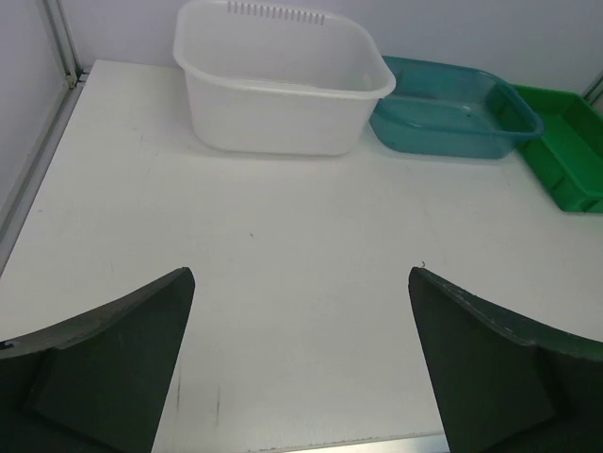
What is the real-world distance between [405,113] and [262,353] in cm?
63.0

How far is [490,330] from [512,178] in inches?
30.83

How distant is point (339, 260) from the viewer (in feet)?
1.75

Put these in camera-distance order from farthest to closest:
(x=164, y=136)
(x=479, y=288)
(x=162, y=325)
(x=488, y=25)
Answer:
(x=488, y=25) > (x=164, y=136) > (x=479, y=288) > (x=162, y=325)

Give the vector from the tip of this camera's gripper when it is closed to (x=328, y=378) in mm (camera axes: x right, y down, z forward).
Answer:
(47, 151, 279)

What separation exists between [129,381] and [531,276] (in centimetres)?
64.7

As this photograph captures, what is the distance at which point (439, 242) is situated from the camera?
58.9 cm

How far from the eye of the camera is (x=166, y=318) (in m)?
0.12

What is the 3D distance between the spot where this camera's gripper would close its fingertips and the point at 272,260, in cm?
36.6

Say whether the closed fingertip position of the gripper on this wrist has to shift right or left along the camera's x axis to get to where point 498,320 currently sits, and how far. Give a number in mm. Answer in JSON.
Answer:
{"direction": "right", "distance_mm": 52}

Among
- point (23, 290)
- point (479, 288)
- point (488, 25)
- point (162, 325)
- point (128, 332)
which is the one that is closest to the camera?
point (128, 332)

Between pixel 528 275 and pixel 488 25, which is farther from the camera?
pixel 488 25

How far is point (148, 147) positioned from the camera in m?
0.62

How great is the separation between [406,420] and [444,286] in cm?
36.9

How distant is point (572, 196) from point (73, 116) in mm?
923

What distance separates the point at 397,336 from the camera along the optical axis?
47.5cm

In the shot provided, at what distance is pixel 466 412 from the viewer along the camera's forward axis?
0.312ft

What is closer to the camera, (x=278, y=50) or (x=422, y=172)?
(x=422, y=172)

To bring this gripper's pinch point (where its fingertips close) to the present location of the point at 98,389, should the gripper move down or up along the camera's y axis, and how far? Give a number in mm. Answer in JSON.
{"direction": "down", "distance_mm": 17}

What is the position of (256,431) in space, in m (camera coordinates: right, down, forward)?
(-0.034, 0.205, 0.384)

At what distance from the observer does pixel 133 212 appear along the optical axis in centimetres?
53.0

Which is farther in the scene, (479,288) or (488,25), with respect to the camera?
(488,25)

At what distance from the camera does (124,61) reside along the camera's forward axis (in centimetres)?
75.6

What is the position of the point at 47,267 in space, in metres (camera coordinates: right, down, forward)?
(-0.301, 0.039, 0.461)

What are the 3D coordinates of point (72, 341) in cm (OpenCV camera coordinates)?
(-4.6, 2.2, 7.8)

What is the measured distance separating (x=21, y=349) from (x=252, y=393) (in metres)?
0.37

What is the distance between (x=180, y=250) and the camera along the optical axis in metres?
0.50
